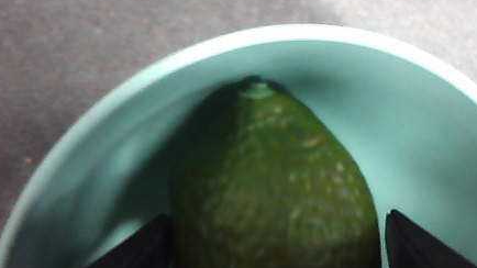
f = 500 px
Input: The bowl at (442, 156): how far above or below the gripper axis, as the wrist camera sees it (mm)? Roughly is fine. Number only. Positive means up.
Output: 14
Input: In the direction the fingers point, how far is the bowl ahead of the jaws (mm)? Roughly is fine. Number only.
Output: 11
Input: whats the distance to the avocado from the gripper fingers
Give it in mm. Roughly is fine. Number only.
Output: 27
